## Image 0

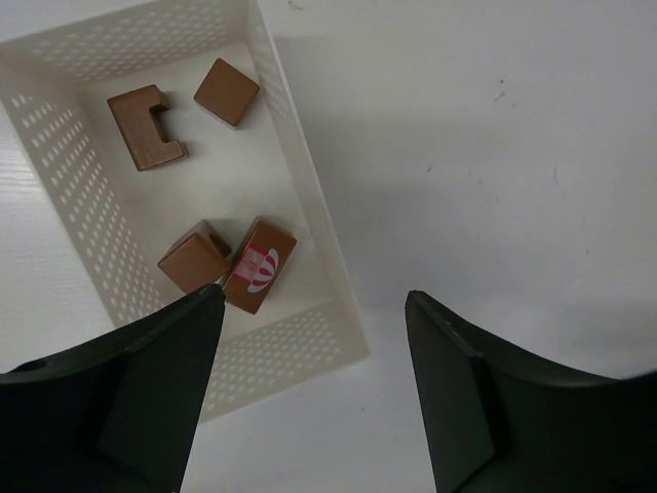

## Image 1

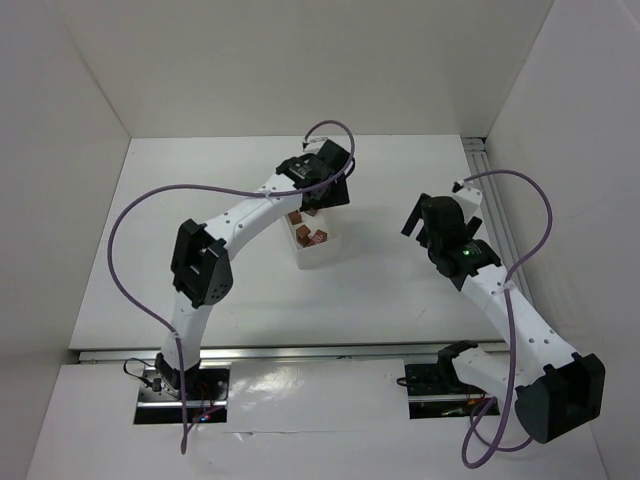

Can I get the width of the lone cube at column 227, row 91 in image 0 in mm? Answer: 32 mm.
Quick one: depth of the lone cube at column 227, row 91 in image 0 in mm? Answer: 247 mm.
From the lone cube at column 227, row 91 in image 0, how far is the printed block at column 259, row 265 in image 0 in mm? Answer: 111 mm.
